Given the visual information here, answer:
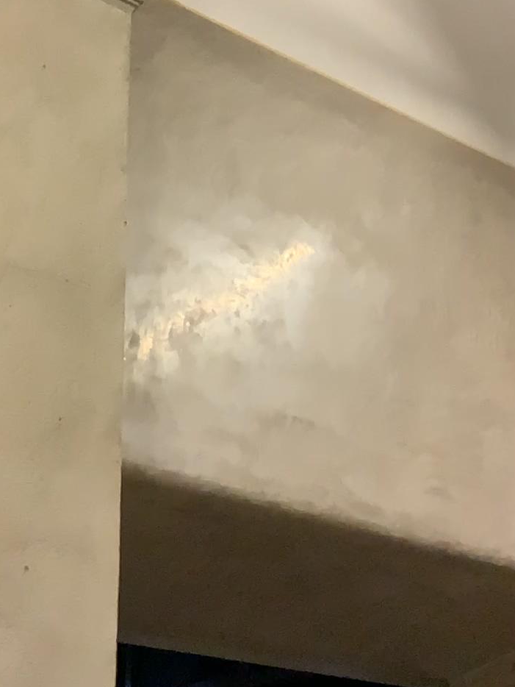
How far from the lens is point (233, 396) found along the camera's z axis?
299 cm

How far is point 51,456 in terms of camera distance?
2357 mm

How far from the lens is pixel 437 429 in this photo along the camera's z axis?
136 inches

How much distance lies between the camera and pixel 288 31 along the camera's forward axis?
12.2 feet

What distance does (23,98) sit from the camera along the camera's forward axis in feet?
8.66

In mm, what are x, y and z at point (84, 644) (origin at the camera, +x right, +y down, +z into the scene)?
(-322, 554, 2241)

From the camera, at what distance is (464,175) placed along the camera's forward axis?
4.06 meters

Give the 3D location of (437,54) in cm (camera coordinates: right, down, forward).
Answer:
(66, -105, 426)

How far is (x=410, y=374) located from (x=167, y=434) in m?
0.93

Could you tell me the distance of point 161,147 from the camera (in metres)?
3.15

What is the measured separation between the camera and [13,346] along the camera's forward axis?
238 cm

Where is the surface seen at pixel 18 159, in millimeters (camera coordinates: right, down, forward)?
(-532, -409, 2568)

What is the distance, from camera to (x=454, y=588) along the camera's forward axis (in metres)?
3.46
